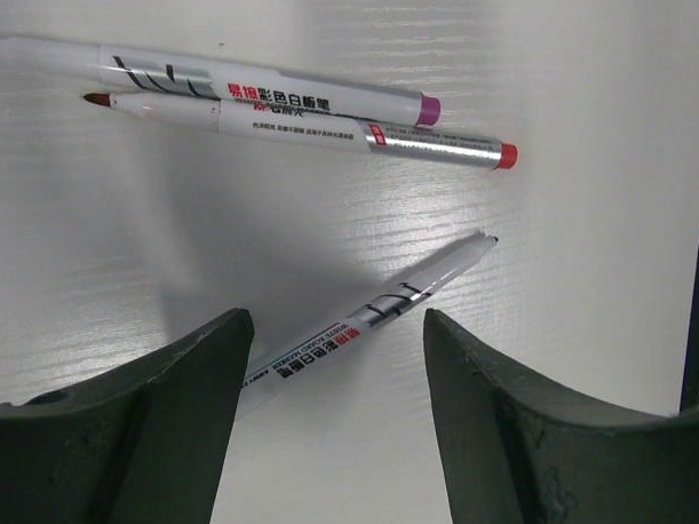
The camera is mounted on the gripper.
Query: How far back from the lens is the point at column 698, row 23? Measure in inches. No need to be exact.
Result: The camera is 7 inches from the point at column 698, row 23.
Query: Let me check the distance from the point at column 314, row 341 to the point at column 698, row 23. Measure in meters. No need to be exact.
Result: I get 0.19 meters.
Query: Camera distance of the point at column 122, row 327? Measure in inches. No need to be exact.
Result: Maybe 6 inches.
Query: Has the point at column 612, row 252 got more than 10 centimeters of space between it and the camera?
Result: yes
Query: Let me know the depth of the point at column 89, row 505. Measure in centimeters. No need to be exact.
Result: It's roughly 6 centimeters from the lens.
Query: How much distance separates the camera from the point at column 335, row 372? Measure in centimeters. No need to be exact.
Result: It's 16 centimeters away.
